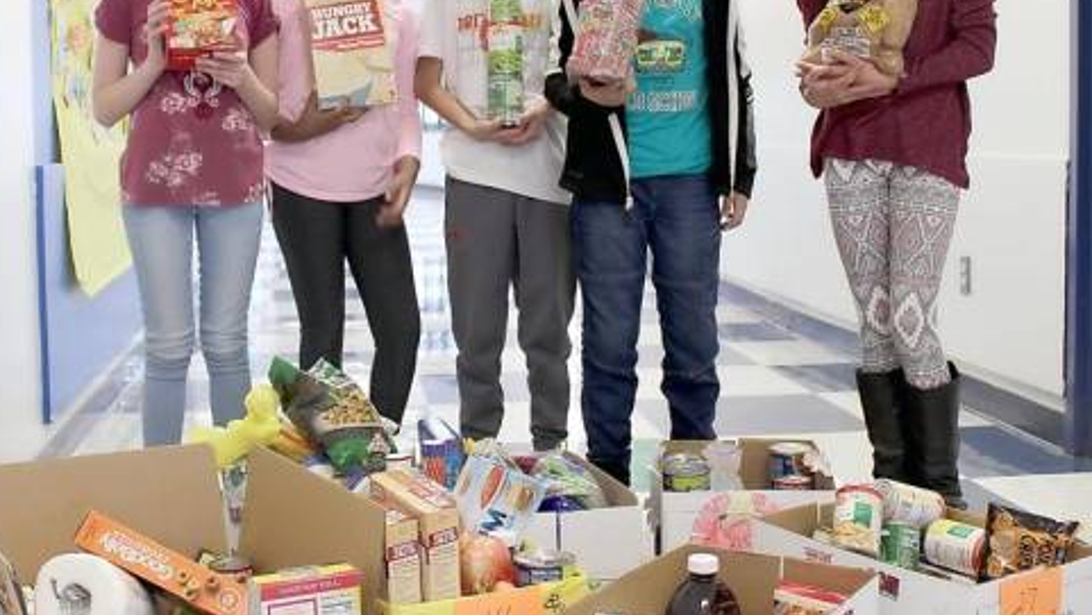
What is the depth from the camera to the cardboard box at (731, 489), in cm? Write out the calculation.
Opposite edges: (651, 500), (832, 491)
Actual span across the view ≈ 26.0 cm
Apparent span = √((832 − 651)² + (500 − 491)²) = 181 px
Focal length ≈ 1210 px
Depth = focal length × actual span / apparent span = 1210 × 26.0 / 181 = 173.8 cm
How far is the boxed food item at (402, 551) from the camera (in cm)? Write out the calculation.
Opposite edges: (400, 511), (403, 604)
Actual span across the view ≈ 10.4 cm
Apparent span = √((403 − 400)² + (604 − 511)²) = 93 px
Depth = focal length × actual span / apparent span = 1210 × 10.4 / 93 = 135.3 cm
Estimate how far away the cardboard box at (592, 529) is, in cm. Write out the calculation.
Opposite edges: (540, 511), (635, 568)
Actual span across the view ≈ 14.8 cm
Apparent span = √((635 − 540)² + (568 − 511)²) = 111 px
Depth = focal length × actual span / apparent span = 1210 × 14.8 / 111 = 161.3 cm
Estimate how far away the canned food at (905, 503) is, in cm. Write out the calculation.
Opposite edges: (881, 500), (945, 508)
Actual span across the view ≈ 8.6 cm
Apparent span = √((945 − 881)² + (508 − 500)²) = 64 px
Depth = focal length × actual span / apparent span = 1210 × 8.6 / 64 = 162.6 cm
